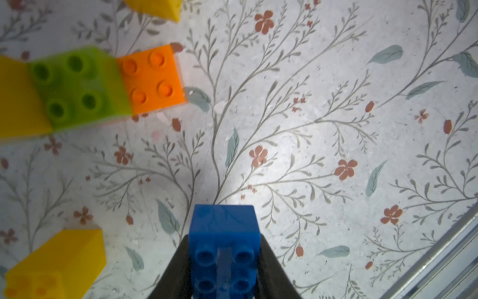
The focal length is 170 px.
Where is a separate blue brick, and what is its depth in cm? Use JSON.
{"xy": [224, 234], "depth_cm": 7.2}
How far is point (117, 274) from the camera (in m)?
0.138
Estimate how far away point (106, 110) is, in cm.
8.1
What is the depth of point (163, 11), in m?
0.101
